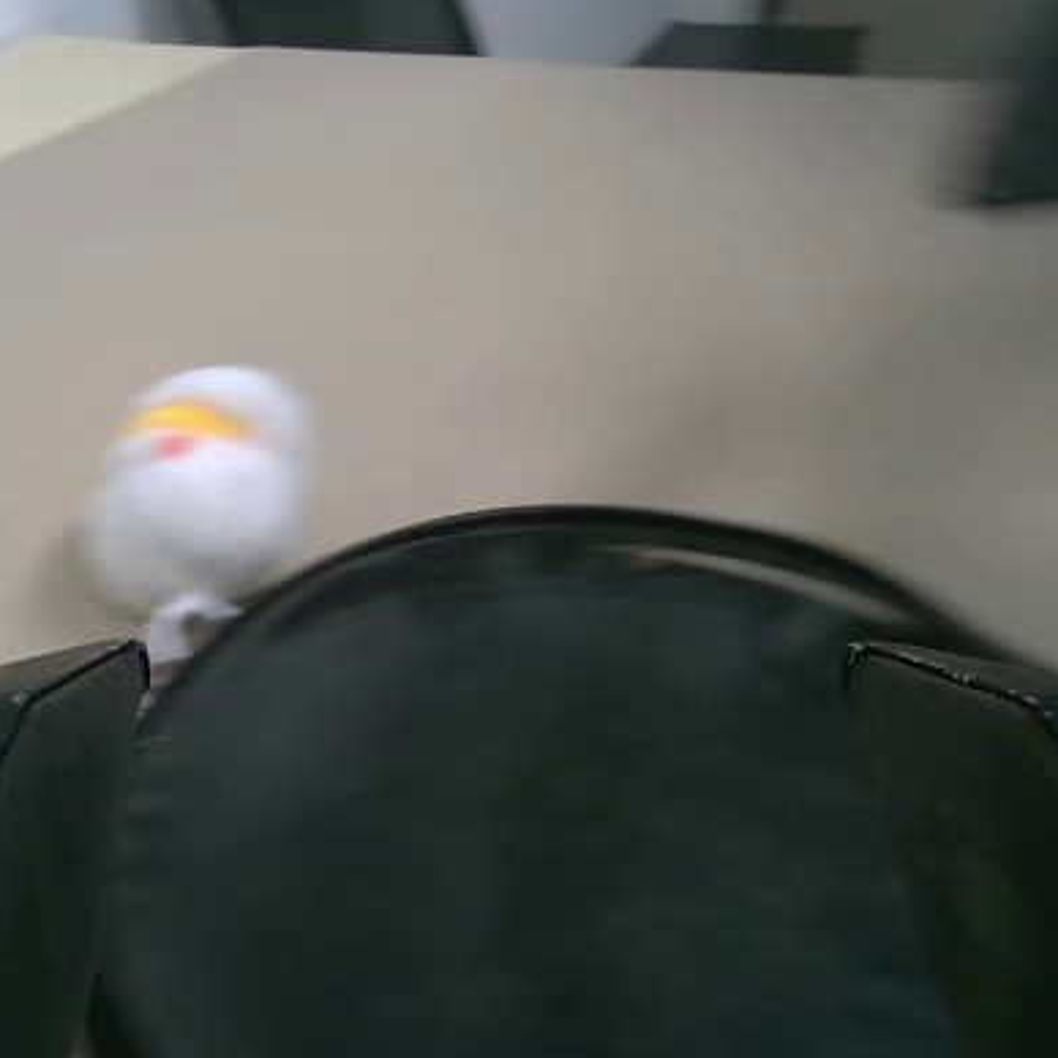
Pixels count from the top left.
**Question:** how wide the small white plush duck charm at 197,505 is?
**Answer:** Roughly 4.8 cm.

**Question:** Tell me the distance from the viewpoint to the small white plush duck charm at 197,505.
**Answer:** Roughly 25.2 cm.

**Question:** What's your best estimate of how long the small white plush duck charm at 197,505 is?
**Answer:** Roughly 7.2 cm.

